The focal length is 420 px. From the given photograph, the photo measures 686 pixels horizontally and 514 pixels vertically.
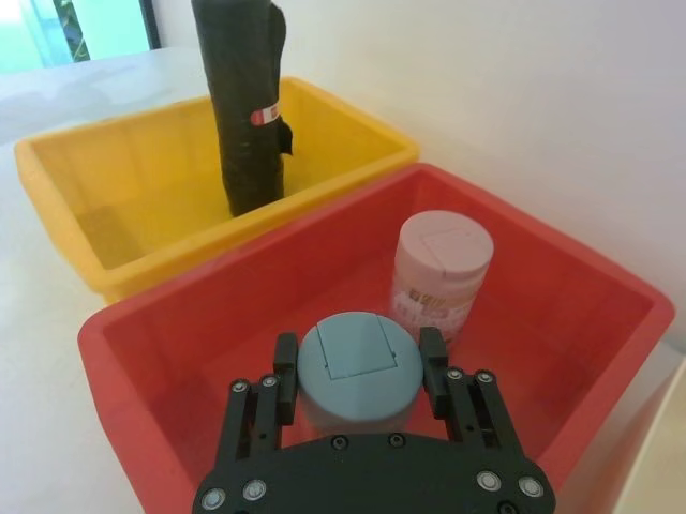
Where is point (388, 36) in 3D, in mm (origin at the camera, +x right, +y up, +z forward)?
(42, 191, 363)

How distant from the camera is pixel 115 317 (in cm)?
19.1

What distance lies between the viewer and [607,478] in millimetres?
192

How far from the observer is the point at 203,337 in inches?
9.31

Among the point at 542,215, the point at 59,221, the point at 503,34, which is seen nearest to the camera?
the point at 59,221

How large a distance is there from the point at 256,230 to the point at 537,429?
19.4 centimetres

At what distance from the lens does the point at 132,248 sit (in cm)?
32.5

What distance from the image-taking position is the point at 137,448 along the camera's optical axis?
0.493ft

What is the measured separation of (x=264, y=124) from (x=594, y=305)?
0.240 metres

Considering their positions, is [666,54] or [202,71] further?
[202,71]

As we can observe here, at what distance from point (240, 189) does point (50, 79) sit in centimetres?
41.6

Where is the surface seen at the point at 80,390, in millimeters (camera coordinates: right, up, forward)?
(-150, -77, 242)

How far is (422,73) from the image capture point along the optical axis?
353mm

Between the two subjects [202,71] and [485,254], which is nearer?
[485,254]

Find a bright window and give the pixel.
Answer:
(76, 27)

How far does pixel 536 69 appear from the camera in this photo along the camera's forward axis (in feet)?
0.925

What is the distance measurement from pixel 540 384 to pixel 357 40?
1.087ft

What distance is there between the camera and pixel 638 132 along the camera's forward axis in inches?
10.00
